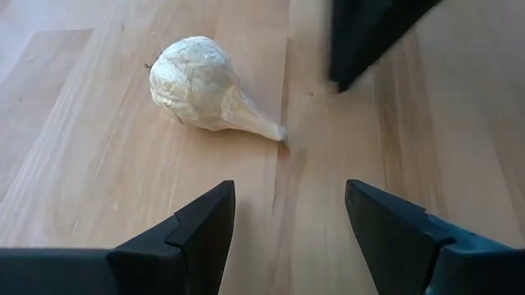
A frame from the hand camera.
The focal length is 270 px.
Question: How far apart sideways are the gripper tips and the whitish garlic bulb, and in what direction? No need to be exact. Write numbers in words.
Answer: left: four centimetres

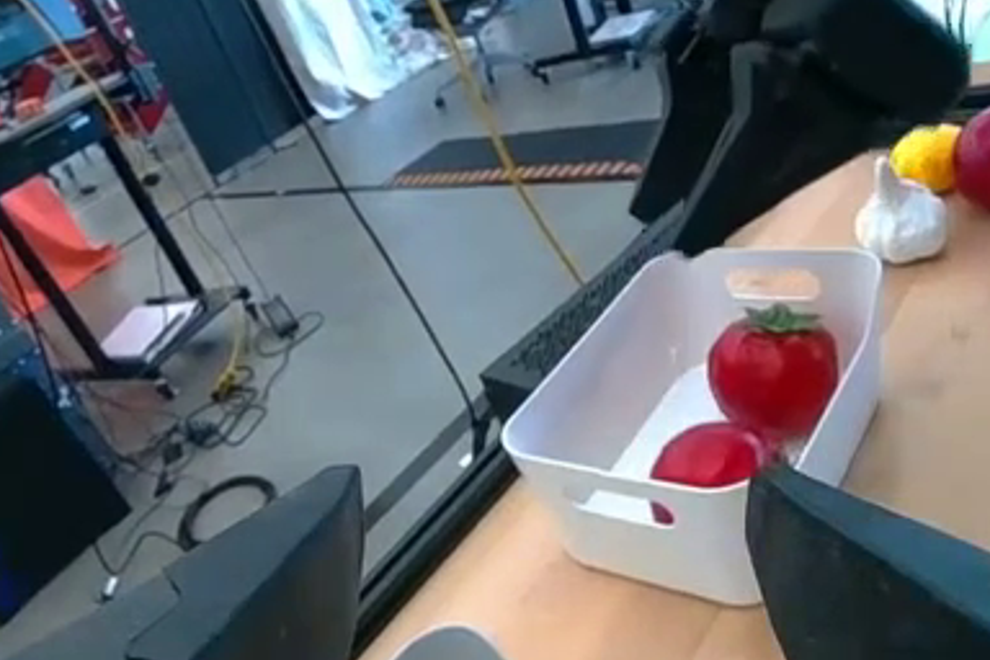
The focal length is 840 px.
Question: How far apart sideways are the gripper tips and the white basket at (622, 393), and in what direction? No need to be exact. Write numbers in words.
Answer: right: seven centimetres

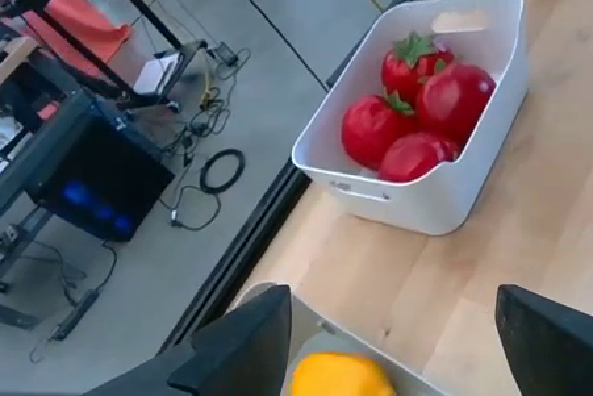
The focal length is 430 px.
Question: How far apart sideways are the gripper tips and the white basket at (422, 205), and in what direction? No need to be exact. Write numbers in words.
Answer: right: four centimetres

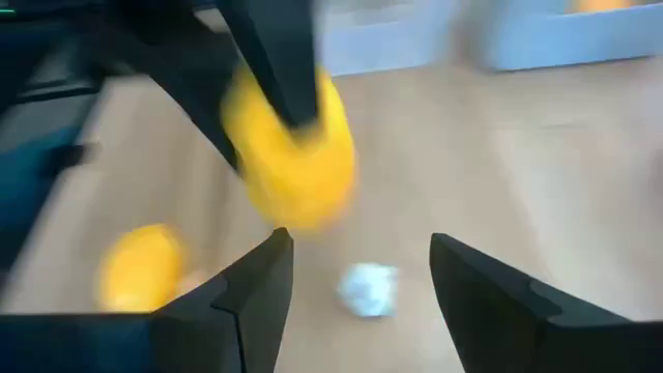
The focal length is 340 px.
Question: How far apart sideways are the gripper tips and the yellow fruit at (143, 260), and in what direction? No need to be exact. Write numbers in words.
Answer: left: fourteen centimetres

